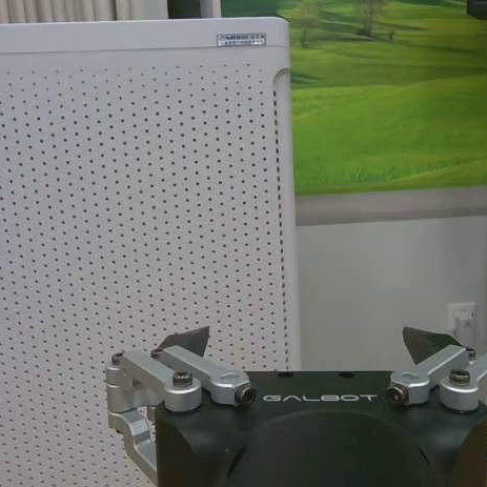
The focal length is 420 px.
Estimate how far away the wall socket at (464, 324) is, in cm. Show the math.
True span ≈ 7.7 cm
Edge pixels: (448, 324), (475, 324)
Span in the image = 475 - 448 = 27 px
Depth = focal length × true span / span in the image = 420 × 7.7 / 27 = 119.8 cm
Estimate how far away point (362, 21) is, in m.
1.095
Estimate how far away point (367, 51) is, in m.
1.107
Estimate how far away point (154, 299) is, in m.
0.647
